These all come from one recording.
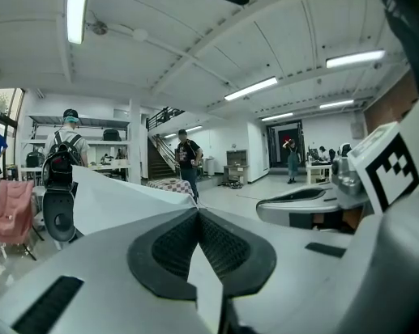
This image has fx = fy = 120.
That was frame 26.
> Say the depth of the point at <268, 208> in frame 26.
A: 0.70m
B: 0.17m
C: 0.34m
B
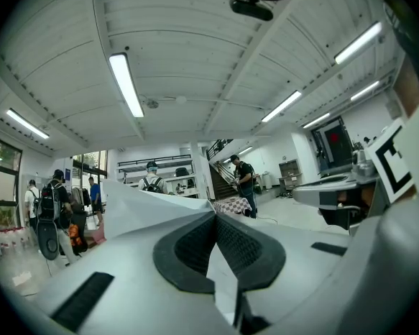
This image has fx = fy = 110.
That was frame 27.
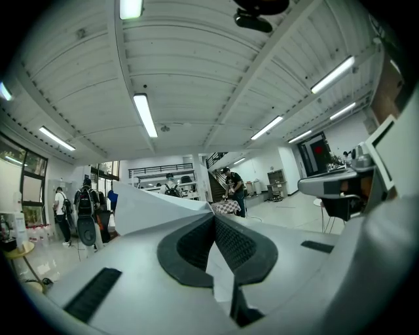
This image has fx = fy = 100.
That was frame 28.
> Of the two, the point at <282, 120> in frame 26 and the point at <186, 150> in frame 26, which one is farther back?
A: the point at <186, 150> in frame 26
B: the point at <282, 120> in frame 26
B
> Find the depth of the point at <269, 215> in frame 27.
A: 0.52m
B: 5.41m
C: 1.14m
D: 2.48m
D
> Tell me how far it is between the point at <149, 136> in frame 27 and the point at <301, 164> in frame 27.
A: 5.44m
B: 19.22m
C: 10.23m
A
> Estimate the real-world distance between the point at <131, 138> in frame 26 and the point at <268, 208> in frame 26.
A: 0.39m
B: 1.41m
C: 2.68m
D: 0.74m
C
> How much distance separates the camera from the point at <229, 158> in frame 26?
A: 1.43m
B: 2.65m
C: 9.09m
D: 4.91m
D
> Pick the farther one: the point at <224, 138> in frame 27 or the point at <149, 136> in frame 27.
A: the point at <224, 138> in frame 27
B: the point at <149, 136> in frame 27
A
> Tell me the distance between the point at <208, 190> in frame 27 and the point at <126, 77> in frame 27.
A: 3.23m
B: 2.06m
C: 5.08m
C
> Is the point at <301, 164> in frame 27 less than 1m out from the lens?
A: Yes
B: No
B
